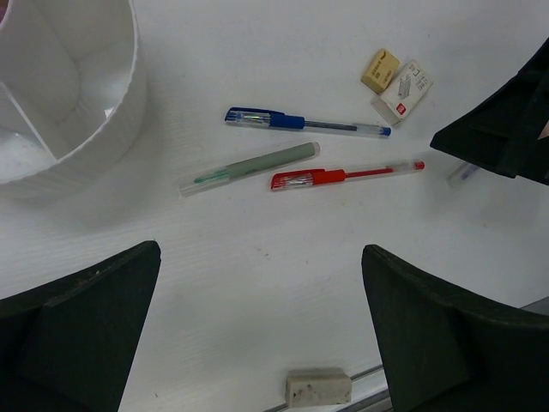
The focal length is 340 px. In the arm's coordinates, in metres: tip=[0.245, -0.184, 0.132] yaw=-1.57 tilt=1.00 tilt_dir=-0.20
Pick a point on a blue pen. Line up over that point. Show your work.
Blue pen: at (244, 116)
Going straight down, the gripper lands at: (219, 245)
Error right in the image ≈ 0.016 m
Error up in the image ≈ 0.101 m
Image right, in the arm's axes = (cos(yaw), sin(yaw)) = (cos(-1.57), sin(-1.57)) = (0.001, -1.000)
Image up, in the arm's axes = (-sin(yaw), cos(yaw)) = (1.000, 0.001)
Move = error right · image right + error up · image up = 0.016 · (0.001, -1.000) + 0.101 · (1.000, 0.001) = (0.101, -0.016) m
Goal = tip + move = (0.245, -0.184) + (0.101, -0.016) = (0.346, -0.200) m
Distance to move = √(0.101² + (-0.016)²) = 0.102 m
Lined up already (within 0.02 m)? 0.102 ≥ 0.02, so no
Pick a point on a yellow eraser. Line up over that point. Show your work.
Yellow eraser: at (376, 77)
Going straight down, the gripper lands at: (219, 245)
Error right in the image ≈ 0.131 m
Error up in the image ≈ 0.146 m
Image right, in the arm's axes = (cos(yaw), sin(yaw)) = (cos(-1.57), sin(-1.57)) = (0.001, -1.000)
Image up, in the arm's axes = (-sin(yaw), cos(yaw)) = (1.000, 0.001)
Move = error right · image right + error up · image up = 0.131 · (0.001, -1.000) + 0.146 · (1.000, 0.001) = (0.146, -0.131) m
Goal = tip + move = (0.245, -0.184) + (0.146, -0.131) = (0.391, -0.315) m
Distance to move = √(0.146² + (-0.131)²) = 0.196 m
Lined up already (within 0.02 m)? 0.196 ≥ 0.02, so no
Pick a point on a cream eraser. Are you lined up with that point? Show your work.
Cream eraser: at (305, 390)
Going straight down, the gripper lands at: (219, 245)
Error right in the image ≈ 0.068 m
Error up in the image ≈ -0.114 m
Image right, in the arm's axes = (cos(yaw), sin(yaw)) = (cos(-1.57), sin(-1.57)) = (0.001, -1.000)
Image up, in the arm's axes = (-sin(yaw), cos(yaw)) = (1.000, 0.001)
Move = error right · image right + error up · image up = 0.068 · (0.001, -1.000) + (-0.114) · (1.000, 0.001) = (-0.114, -0.068) m
Goal = tip + move = (0.245, -0.184) + (-0.114, -0.068) = (0.131, -0.252) m
Distance to move = √((-0.114)² + (-0.068)²) = 0.133 m
Lined up (within 0.02 m)? 0.133 ≥ 0.02, so no
